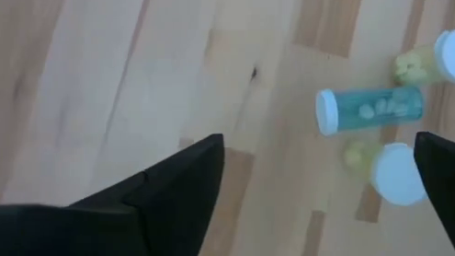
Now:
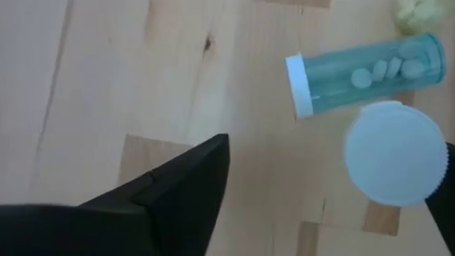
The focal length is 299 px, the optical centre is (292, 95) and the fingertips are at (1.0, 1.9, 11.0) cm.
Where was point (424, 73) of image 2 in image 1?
[408, 113]
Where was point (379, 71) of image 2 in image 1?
[379, 109]
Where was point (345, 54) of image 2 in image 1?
[358, 94]
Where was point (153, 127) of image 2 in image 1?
[204, 133]
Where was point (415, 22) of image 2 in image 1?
[406, 80]
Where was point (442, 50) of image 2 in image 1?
[422, 97]
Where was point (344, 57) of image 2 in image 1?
[357, 95]
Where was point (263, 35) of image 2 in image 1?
[298, 71]
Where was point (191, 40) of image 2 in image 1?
[242, 68]
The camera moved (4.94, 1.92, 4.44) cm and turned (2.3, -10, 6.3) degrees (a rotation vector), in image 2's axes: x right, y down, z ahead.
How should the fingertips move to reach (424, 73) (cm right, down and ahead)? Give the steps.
Match in image 1: (408, 113)
Lens distortion: small
Corrected for the turn = (408, 113) rotated by (-2.3, 10, -6.3) degrees = (476, 110)
Parallax in x = 476 − 424 = 52 px
Pixels from centre = 476 − 292 = 184 px
Depth = (focal length × move right − pixels from centre × move ahead) ÷ parallax = (299 × 4.94 − 184 × 4.44) ÷ 52 = (1477.06 − 816.96) ÷ 52 = 660.1 ÷ 52 = 12.7 cm
Right of the camera = (x − centre x) × depth ÷ focal length = (424 − 292) × 12.7 ÷ 299 = 5.6 cm
Down from the camera = (y − centre y) × depth ÷ focal length = (73 − 95) × 12.7 ÷ 299 = -0.9 cm
Offset = (right, down, depth) − fingertips = (5.6, -0.9, 12.7) − (1.0, 1.9, 11.0) = (4.6, -2.8, 1.7) cm
Between the fingers? no
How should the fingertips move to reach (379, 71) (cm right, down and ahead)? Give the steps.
Match in image 1: (379, 109)
Lens distortion: small
Corrected for the turn = (379, 109) rotated by (-2.3, 10, -6.3) degrees = (441, 109)
Parallax in x = 441 − 379 = 62 px
Pixels from centre = 441 − 292 = 149 px
Depth = (focal length × move right − pixels from centre × move ahead) ÷ parallax = (299 × 4.94 − 149 × 4.44) ÷ 62 = (1477.06 − 661.56) ÷ 62 = 815.5 ÷ 62 = 13.2 cm
Right of the camera = (x − centre x) × depth ÷ focal length = (379 − 292) × 13.2 ÷ 299 = 3.8 cm
Down from the camera = (y − centre y) × depth ÷ focal length = (71 − 95) × 13.2 ÷ 299 = -1.1 cm
Offset = (right, down, depth) − fingertips = (3.8, -1.1, 13.2) − (1.0, 1.9, 11.0) = (2.8, -3.0, 2.2) cm
Between the fingers? no
